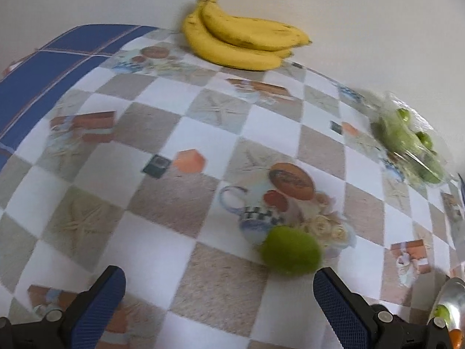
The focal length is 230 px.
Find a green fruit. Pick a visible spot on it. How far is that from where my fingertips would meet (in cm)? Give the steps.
Where the fingertips would meet: pixel (217, 260), depth ~ 13.1 cm
Green fruit: pixel (290, 251), depth ~ 15.8 cm
Forward = object depth - fingertip depth = 15.8 - 13.1 = 2.7 cm
Right of the fingertips ~ 5.3 cm
Down from the fingertips ~ 0.2 cm
Total distance = sqrt(forward**2 + right**2 + down**2) = sqrt(2.7**2 + 5.3**2 + 0.2**2) = 6.0 cm
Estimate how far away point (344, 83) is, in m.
0.36
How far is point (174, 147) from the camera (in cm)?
22.1
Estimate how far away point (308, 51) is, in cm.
33.5
